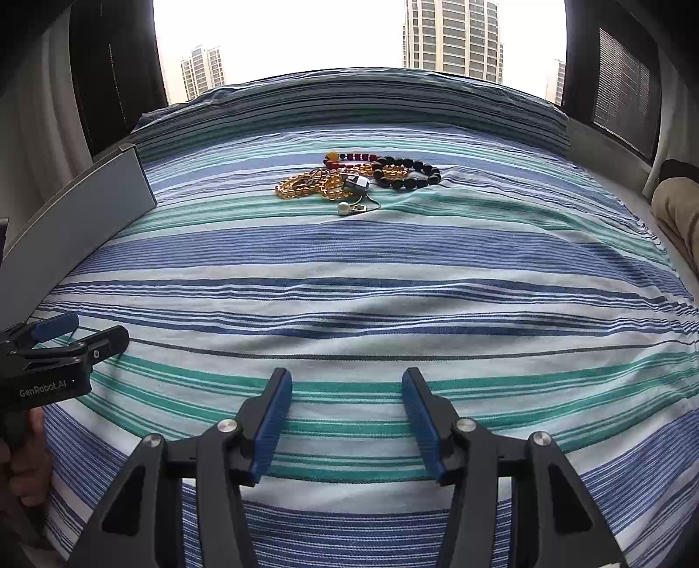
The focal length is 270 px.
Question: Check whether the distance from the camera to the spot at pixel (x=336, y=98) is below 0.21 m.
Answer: No

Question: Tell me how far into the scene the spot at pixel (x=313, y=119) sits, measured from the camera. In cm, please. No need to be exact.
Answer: 47 cm

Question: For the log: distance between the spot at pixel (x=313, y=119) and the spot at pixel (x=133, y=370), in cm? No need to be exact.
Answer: 56 cm

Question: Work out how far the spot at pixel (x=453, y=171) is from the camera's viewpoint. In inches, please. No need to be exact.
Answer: 11 in

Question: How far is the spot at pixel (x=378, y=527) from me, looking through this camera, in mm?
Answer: 77 mm

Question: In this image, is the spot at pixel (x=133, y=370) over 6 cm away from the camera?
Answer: Yes

